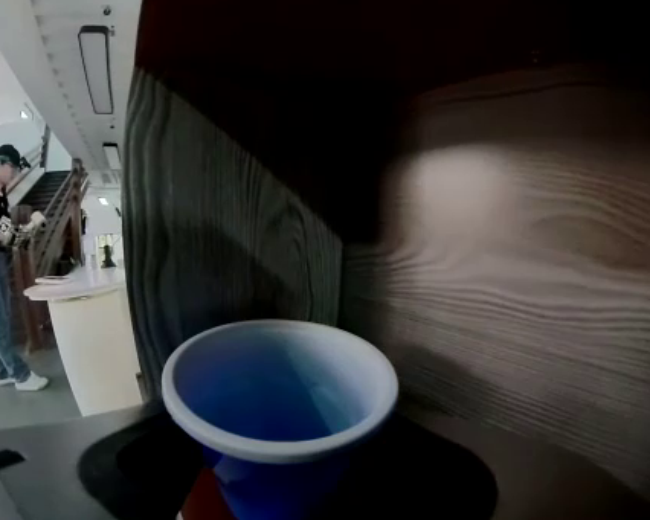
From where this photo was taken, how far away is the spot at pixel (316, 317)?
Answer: 15.8cm.
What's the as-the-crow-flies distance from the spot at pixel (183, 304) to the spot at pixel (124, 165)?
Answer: 7.0cm.
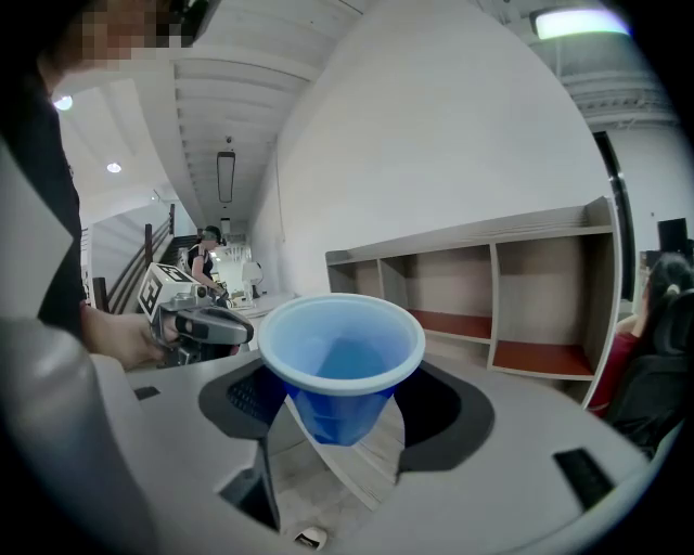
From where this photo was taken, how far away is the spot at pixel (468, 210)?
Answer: 37.4cm.
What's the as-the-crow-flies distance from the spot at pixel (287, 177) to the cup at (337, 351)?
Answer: 168.9cm.
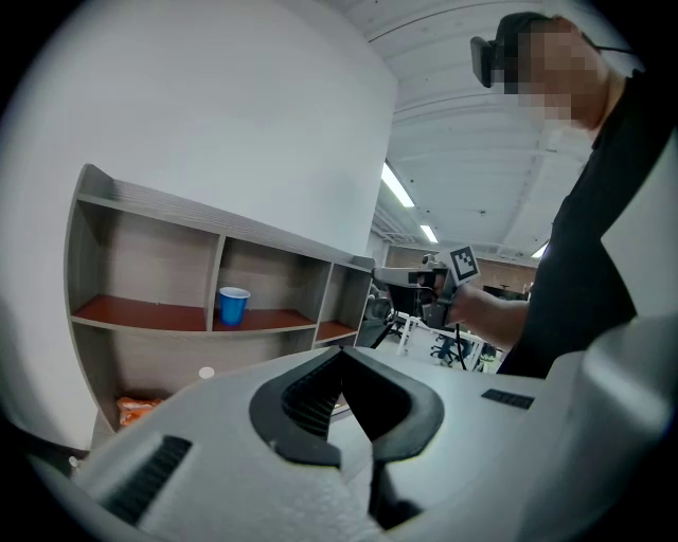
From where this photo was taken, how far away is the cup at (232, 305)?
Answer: 32.0cm.
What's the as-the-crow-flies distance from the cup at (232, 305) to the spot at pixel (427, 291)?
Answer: 40.6cm.
